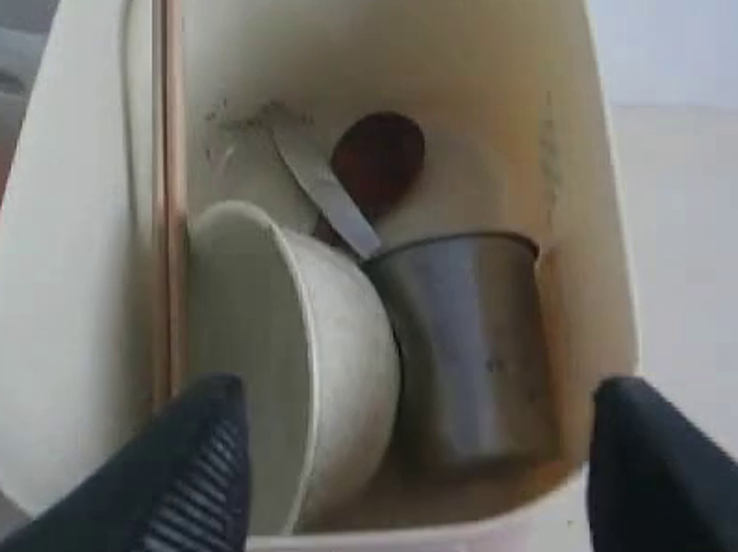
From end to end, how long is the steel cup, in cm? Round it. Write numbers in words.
eight centimetres
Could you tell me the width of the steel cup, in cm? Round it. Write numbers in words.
five centimetres
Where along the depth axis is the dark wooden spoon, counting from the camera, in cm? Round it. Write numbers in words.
forty-one centimetres
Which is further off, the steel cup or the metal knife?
the metal knife
